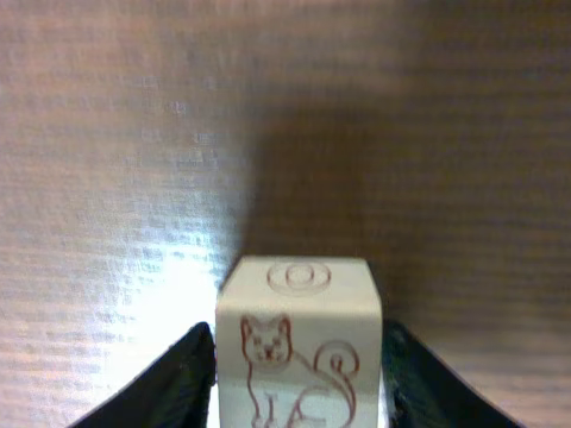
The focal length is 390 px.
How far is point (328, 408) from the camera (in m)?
0.071
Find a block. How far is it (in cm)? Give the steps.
Position in the image: (297, 333)
Edges: (217, 342), (380, 342)
Size in the image = 380 − 217 = 163 px
Real size ≈ 3.0 cm
Depth = focal length × real size ÷ size in the image = 390 × 3.0 ÷ 163 = 7.2 cm
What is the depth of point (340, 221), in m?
0.095
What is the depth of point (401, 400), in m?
0.078
